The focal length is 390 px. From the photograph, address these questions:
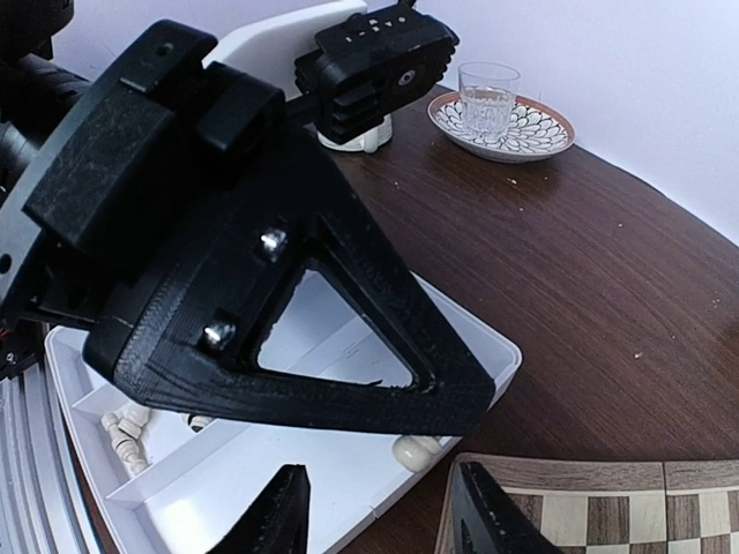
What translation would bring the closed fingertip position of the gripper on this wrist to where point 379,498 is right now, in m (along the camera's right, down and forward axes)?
(0.000, 0.061, 0.087)

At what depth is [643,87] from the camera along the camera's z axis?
0.406 metres

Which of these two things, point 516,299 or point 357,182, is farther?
point 357,182

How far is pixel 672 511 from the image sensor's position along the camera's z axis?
163mm

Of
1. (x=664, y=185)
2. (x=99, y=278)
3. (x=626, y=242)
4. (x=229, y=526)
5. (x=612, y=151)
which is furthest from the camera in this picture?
(x=612, y=151)

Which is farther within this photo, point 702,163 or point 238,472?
point 702,163

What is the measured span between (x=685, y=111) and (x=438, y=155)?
35.2 centimetres

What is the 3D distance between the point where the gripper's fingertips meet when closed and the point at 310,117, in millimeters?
105

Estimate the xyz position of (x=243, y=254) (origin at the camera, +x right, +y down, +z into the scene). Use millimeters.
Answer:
(-25, -4, 72)

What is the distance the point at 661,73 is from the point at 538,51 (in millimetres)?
200

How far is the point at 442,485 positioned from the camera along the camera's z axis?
218 mm

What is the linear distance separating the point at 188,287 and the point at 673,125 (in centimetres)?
58.3

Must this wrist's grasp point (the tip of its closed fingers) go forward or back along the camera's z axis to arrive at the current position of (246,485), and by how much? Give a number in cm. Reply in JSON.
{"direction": "forward", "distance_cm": 12.4}

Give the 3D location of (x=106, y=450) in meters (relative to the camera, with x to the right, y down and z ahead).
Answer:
(-0.193, 0.127, 0.216)

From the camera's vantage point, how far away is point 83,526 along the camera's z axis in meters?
0.183

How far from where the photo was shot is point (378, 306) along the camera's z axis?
0.085m

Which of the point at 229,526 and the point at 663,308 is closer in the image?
the point at 229,526

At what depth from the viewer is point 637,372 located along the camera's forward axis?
0.262 metres

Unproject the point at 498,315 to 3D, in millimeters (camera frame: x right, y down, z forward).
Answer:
(101, 34, 309)

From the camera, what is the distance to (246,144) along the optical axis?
0.068 m

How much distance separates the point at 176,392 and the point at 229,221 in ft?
0.113

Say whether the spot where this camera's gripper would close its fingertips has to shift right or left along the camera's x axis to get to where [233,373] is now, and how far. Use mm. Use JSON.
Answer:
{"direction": "left", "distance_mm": 29}

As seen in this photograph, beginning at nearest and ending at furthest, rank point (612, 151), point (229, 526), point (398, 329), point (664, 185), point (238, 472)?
point (398, 329) < point (229, 526) < point (238, 472) < point (664, 185) < point (612, 151)

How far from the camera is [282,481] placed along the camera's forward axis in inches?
3.18

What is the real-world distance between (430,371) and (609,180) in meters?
0.496

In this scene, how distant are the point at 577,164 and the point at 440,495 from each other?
45.7 centimetres

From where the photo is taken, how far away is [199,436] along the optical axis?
214 millimetres
